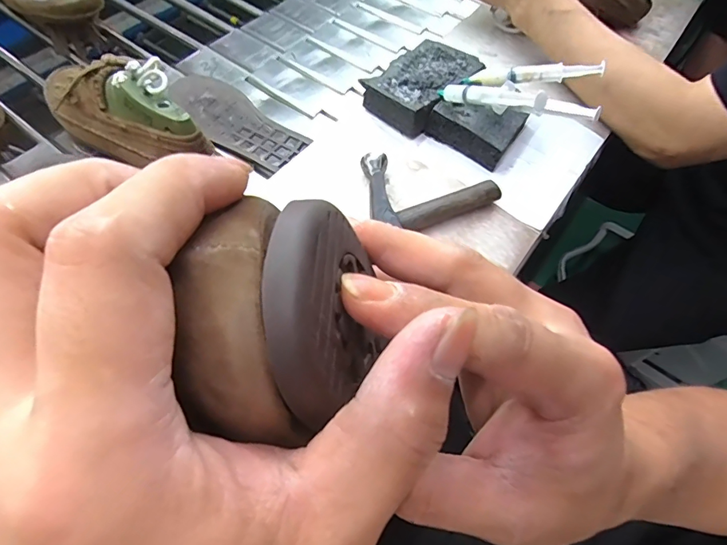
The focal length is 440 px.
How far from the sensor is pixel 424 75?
0.500 m

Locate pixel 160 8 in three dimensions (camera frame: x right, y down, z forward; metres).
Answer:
(-0.336, -0.436, 0.729)

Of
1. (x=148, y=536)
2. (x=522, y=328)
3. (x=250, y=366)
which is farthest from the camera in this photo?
(x=522, y=328)

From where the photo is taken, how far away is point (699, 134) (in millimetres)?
443

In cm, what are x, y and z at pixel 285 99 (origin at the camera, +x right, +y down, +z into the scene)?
(-10.7, -23.6, 60.1)

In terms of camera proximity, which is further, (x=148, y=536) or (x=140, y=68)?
(x=140, y=68)

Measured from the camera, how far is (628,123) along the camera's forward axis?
1.571 feet

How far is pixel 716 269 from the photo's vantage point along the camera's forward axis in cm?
63.5

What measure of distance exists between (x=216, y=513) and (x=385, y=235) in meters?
0.101

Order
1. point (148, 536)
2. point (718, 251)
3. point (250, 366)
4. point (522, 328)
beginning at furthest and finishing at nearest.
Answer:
point (718, 251) > point (522, 328) > point (250, 366) > point (148, 536)

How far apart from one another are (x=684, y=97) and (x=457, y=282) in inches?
17.26

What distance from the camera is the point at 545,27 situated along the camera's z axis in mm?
522

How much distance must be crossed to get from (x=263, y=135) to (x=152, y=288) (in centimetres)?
50.3

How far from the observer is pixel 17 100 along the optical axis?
0.821 m

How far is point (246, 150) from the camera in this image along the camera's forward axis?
0.533m

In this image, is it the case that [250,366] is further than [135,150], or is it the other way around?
[135,150]

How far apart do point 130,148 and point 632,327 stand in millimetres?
770

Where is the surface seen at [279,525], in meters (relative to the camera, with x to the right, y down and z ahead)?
(-0.018, 0.054, 0.094)

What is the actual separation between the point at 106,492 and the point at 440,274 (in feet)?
0.380

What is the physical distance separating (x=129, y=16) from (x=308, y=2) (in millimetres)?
284

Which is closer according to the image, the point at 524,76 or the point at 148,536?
the point at 148,536

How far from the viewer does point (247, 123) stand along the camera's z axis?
0.561 metres

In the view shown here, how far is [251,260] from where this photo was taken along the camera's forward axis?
0.101 m
